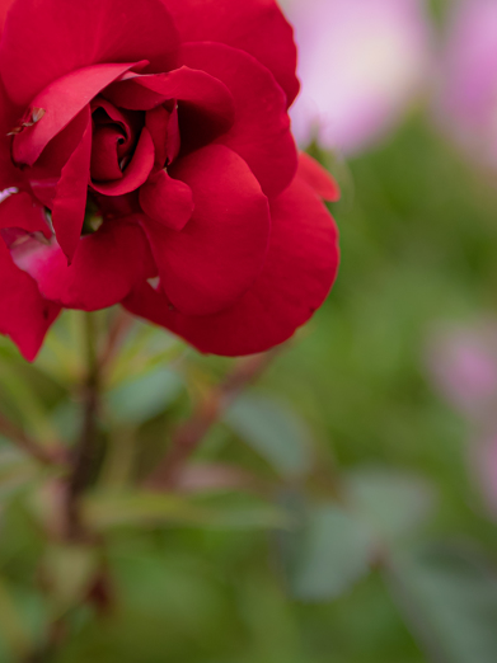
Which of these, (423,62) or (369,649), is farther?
(423,62)

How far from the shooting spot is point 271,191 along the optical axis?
0.21 meters

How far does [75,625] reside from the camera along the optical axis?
0.33 metres

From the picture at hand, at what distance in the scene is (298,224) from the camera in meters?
0.21

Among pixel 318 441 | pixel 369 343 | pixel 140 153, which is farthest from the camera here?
pixel 369 343

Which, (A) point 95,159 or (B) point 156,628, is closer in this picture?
(A) point 95,159

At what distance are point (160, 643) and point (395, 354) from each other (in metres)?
0.22

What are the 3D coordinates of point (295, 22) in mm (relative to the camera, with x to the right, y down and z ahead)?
(37, -243, 790)

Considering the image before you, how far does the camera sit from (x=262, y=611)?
22.3 inches

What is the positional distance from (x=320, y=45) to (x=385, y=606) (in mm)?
395

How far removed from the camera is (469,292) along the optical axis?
2.30 feet

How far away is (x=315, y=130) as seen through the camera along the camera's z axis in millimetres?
260

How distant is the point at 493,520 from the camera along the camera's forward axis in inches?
22.2

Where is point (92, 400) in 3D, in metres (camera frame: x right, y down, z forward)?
(-0.04, 0.02, 0.25)

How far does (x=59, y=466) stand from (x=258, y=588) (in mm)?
329

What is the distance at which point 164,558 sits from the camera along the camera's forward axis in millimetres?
496

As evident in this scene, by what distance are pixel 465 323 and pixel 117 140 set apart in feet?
1.48

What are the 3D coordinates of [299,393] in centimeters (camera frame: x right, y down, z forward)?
(3, 4, 62)

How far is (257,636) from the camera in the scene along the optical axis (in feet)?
1.83

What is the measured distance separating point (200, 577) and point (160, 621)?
3 cm

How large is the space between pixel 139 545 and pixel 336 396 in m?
0.28

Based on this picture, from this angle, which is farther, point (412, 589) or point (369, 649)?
point (369, 649)

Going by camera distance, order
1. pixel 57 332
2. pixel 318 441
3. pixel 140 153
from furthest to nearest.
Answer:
pixel 318 441 > pixel 57 332 > pixel 140 153
